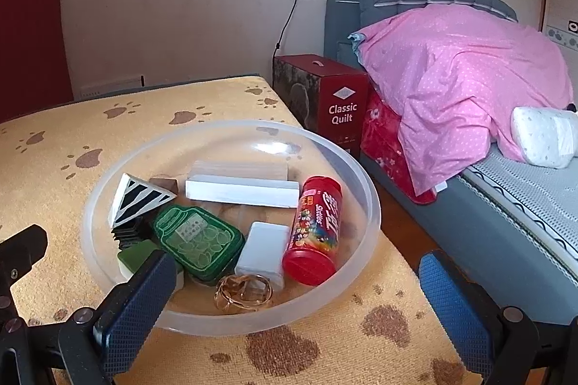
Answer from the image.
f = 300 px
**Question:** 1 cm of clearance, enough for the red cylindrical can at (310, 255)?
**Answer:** no

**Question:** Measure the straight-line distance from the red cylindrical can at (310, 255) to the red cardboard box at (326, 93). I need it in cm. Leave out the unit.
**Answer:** 118.4

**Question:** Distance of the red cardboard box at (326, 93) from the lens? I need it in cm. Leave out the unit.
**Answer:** 128.0

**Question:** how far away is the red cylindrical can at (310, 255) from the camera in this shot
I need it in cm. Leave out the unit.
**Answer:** 16.2

